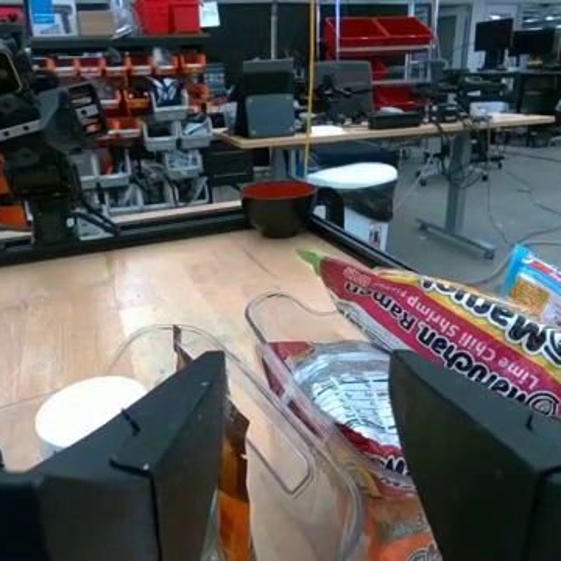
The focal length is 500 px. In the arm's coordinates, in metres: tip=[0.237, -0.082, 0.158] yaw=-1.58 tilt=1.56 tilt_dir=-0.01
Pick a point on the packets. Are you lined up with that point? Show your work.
Packets: pixel (458, 329)
Going straight down, the gripper lands: below the image
Gap right in the image: about 0.072 m
Gap up in the image: about 0.094 m
Image right, in the arm's axes = (cos(yaw), sin(yaw)) = (cos(-1.58), sin(-1.58)) = (-0.009, -1.000)
Image up, in the arm's axes = (-sin(yaw), cos(yaw)) = (1.000, -0.009)
Move = gap right * image right + gap up * image up = 0.072 * (-0.009, -1.000) + 0.094 * (1.000, -0.009) = (0.093, -0.073) m
New position = tip + move = (0.237, -0.082) + (0.093, -0.073) = (0.330, -0.155) m
Length of the move = sqrt(0.093^2 + (-0.073)^2) = 0.118 m
Lined up (within 0.02 m)? 0.118 >= 0.02, so no
